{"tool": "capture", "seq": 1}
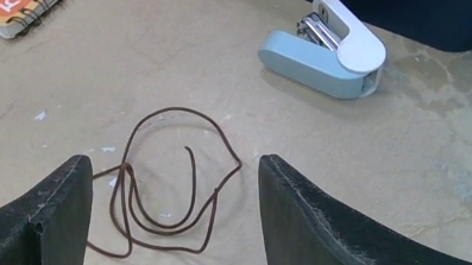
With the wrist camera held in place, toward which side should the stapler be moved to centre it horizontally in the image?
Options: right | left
left
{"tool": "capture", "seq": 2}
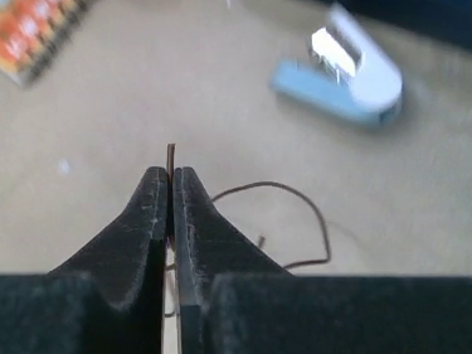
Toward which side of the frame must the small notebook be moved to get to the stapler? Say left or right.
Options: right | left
right
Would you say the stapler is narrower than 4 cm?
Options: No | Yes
No
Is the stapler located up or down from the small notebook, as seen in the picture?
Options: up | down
down
